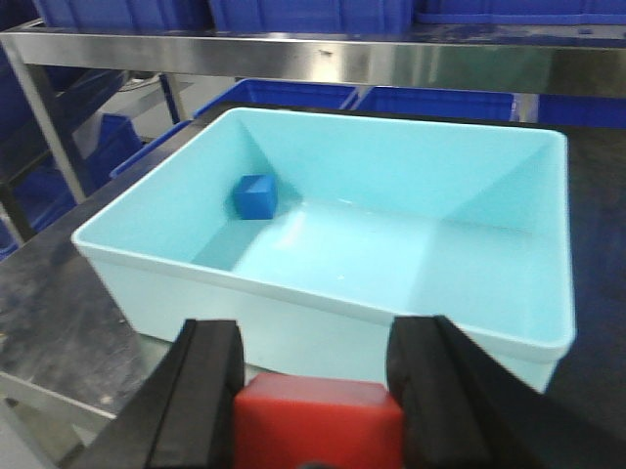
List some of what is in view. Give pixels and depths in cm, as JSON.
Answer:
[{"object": "light-turquoise tub", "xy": [294, 319], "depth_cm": 30.5}, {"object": "small blue block", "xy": [256, 195], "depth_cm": 49.4}, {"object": "red cube", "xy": [319, 419], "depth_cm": 9.5}]

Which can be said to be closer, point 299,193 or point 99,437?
point 99,437

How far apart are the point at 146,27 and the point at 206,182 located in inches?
19.60

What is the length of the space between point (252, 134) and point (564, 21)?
0.500 m

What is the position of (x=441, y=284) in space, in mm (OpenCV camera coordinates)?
(109, 56, 413)

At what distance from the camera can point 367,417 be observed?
0.095 metres

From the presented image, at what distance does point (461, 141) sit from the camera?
0.438m

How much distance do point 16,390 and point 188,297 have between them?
0.173 metres

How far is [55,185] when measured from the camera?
148.9 centimetres

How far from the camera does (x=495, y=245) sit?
44.8 cm

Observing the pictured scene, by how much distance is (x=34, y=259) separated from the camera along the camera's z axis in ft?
1.647

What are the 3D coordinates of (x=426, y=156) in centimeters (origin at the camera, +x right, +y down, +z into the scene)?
(10.7, -5.9, 45.7)

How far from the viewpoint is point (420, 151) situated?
45.7 centimetres

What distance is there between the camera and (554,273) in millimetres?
305

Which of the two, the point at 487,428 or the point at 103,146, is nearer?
the point at 487,428

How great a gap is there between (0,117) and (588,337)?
135.8 centimetres

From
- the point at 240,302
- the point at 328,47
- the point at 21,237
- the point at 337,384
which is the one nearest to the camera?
the point at 337,384

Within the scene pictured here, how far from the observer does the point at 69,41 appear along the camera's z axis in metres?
0.848
